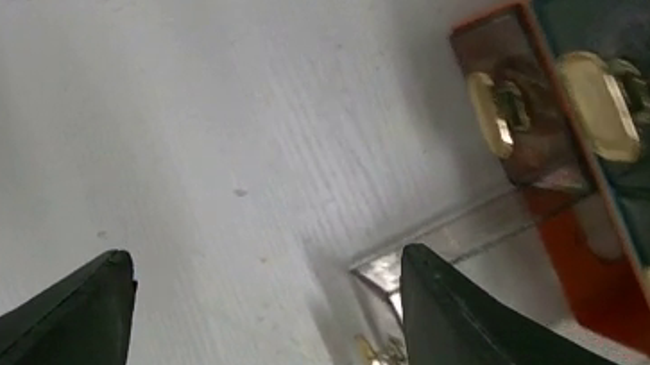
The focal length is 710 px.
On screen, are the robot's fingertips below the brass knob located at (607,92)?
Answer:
yes
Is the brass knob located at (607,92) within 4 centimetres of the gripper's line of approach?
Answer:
no
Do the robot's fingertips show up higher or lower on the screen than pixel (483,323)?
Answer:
higher
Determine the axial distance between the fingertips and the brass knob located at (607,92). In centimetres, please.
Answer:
roughly 7.9 centimetres
